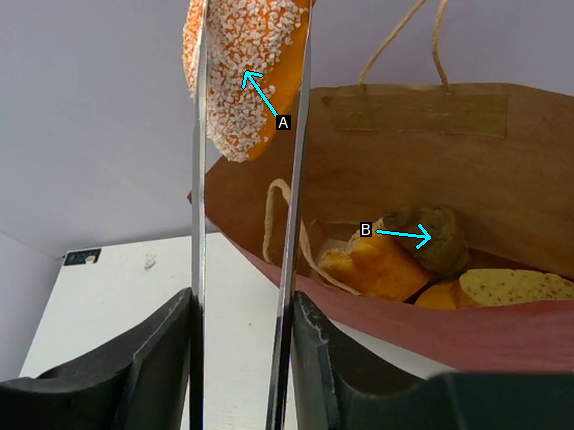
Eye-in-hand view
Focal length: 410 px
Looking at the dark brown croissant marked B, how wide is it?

Around 0.082 metres

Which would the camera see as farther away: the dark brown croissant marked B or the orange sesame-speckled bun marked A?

The dark brown croissant

